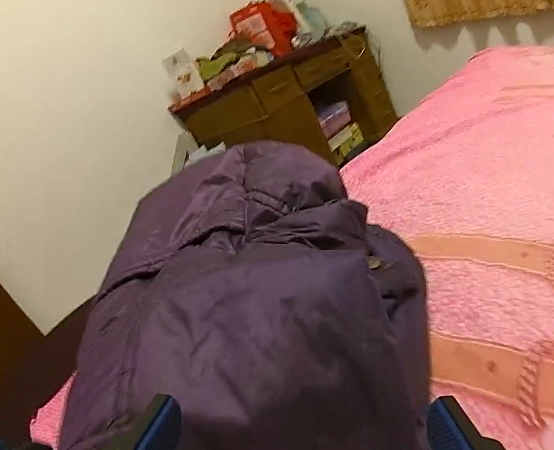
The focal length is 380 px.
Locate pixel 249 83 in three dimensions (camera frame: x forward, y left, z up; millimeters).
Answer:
(1493, 119, 601)

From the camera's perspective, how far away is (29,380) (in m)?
0.49

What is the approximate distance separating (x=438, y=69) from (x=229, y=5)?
4.211 ft

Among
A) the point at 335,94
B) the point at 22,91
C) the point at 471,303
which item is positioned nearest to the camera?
the point at 471,303

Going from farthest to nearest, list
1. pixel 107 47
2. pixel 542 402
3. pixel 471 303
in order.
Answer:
pixel 107 47, pixel 471 303, pixel 542 402

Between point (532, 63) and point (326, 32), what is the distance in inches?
58.89

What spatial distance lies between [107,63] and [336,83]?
3.979ft

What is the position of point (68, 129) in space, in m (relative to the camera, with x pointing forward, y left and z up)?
(1.459, 0.926, 0.468)

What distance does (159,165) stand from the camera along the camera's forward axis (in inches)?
69.57

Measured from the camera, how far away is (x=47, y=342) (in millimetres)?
574

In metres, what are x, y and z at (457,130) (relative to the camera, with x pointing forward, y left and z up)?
(0.464, -0.243, 0.141)

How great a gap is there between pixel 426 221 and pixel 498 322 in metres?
0.13

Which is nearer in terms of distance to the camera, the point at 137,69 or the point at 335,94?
the point at 137,69

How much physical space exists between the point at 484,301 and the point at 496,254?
50mm

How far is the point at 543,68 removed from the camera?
2.075ft

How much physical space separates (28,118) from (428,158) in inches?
63.53

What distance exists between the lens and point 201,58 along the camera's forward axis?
5.855ft

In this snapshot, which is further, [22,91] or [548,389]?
[22,91]

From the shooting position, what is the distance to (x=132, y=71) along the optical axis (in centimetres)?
164.7

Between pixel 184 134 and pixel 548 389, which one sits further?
pixel 184 134

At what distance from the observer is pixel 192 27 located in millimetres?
1857

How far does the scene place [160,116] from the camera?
5.783 ft

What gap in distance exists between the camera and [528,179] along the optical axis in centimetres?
29.8
